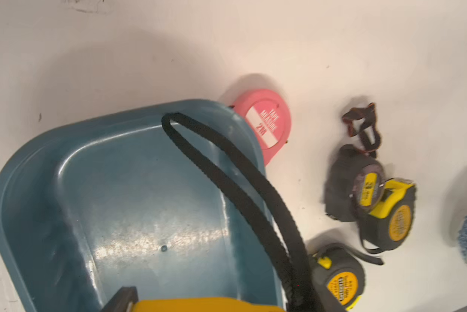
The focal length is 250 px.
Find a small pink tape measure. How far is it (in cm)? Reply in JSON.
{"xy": [262, 107], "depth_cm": 23.3}
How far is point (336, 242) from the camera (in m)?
0.317
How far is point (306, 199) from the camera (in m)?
0.291
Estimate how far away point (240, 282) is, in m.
0.261
